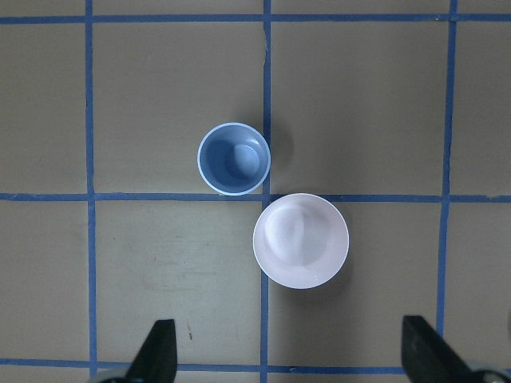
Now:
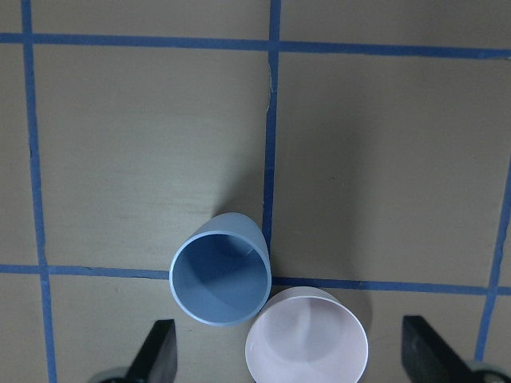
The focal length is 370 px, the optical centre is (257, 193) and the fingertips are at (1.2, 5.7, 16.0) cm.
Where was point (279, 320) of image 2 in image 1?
[279, 227]
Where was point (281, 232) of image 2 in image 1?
[278, 158]
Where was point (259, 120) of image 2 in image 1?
[258, 72]
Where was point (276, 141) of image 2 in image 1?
[271, 87]
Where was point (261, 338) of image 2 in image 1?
[265, 243]
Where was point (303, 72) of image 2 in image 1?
[289, 35]
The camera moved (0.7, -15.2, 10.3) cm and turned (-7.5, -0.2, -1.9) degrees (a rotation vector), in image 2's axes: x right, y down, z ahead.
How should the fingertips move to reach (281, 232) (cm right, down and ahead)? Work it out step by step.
Same point in image 1: (278, 158)
Lens distortion: small
Without the rotation = (278, 158) rotated by (7.5, 0.2, 1.9) degrees = (282, 109)
Parallax in y = 109 - 232 = -123 px
Pixels from centre = 109 - 193 = -84 px
Depth = (focal length × move down - pixels from centre × move ahead) / parallax = (370 × (-15.2) - (-84) × 10.3) / (-123) = (-5624 - (-865.2)) / (-123) = -4758.8 / (-123) = 38.7 cm
Right of the camera = (x - centre x) × depth / focal length = (281 - 257) × 38.7 / 370 = 2.5 cm
Down from the camera = (y - centre y) × depth / focal length = (232 - 193) × 38.7 / 370 = 4.1 cm
Offset = (right, down, depth) - fingertips = (2.5, 4.1, 38.7) - (1.2, 5.7, 16.0) = (1.3, -1.6, 22.7) cm
Would closing now pinch that exact spot? no
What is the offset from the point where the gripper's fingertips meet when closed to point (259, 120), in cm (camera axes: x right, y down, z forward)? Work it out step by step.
Same point in image 1: (258, 72)
Lens distortion: small
Without the rotation = (258, 72) rotated by (7.5, 0.2, 1.9) degrees = (264, 16)
Parallax in y = 16 - 120 = -104 px
Pixels from centre = 16 - 193 = -177 px
Depth = (focal length × move down - pixels from centre × move ahead) / parallax = (370 × (-15.2) - (-177) × 10.3) / (-104) = (-5624 - (-1823.1)) / (-104) = -3800.9 / (-104) = 36.5 cm
Right of the camera = (x - centre x) × depth / focal length = (259 - 257) × 36.5 / 370 = 0.2 cm
Down from the camera = (y - centre y) × depth / focal length = (120 - 193) × 36.5 / 370 = -7.2 cm
Offset = (right, down, depth) - fingertips = (0.2, -7.2, 36.5) - (1.2, 5.7, 16.0) = (-1.0, -12.9, 20.5) cm
Would closing now pinch that exact spot? no
